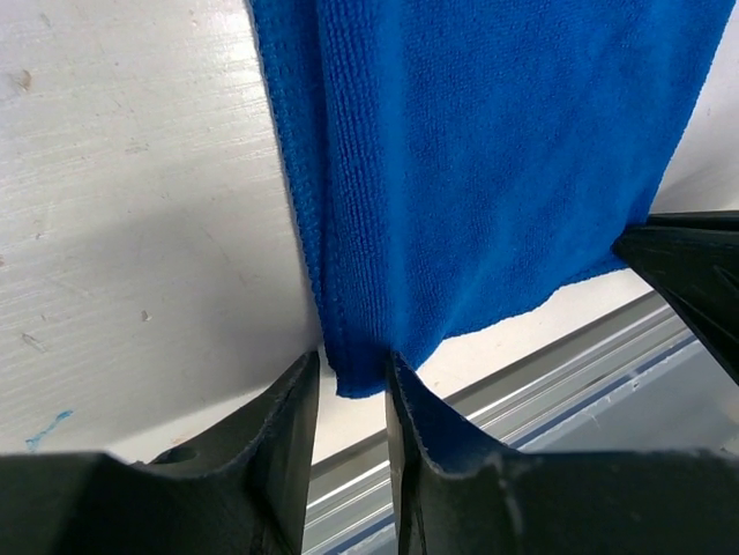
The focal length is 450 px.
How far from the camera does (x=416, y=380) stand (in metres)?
0.113

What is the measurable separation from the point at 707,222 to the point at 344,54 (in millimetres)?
157

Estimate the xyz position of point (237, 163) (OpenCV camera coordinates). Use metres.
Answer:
(-0.031, -0.026, 0.100)

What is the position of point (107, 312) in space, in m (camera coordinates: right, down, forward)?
(-0.064, 0.007, 0.106)

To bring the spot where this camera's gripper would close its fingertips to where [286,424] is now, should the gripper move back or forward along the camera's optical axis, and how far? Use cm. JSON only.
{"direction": "back", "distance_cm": 6.0}

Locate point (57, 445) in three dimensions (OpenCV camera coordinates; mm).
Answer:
(-87, 45, 121)

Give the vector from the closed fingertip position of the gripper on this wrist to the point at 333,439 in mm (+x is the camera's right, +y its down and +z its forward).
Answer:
(-10, 41, 37)

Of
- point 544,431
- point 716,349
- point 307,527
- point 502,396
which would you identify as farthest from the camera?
point 544,431

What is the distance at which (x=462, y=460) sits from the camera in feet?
0.213

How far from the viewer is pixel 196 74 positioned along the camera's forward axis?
8.6cm

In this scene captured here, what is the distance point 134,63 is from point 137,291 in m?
0.051

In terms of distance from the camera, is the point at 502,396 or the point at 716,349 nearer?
the point at 716,349

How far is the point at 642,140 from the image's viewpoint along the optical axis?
6.33 inches

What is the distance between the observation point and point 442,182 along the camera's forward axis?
129mm

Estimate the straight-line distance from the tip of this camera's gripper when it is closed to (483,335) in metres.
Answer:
0.070

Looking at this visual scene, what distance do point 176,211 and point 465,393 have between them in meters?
0.162

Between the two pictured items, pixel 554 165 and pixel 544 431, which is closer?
pixel 554 165

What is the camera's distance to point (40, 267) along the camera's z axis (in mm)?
93

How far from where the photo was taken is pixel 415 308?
0.485ft

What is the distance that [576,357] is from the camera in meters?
0.250

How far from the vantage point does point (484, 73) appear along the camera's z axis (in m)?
0.115

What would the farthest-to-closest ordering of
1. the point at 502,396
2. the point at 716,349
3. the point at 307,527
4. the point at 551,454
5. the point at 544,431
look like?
the point at 544,431, the point at 502,396, the point at 307,527, the point at 716,349, the point at 551,454

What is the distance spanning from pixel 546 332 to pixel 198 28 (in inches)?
7.65

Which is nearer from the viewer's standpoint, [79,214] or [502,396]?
[79,214]

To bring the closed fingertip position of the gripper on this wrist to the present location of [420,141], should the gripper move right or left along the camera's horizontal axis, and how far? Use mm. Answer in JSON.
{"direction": "right", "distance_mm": 20}

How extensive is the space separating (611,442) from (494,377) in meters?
0.244

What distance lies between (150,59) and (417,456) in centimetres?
8.3
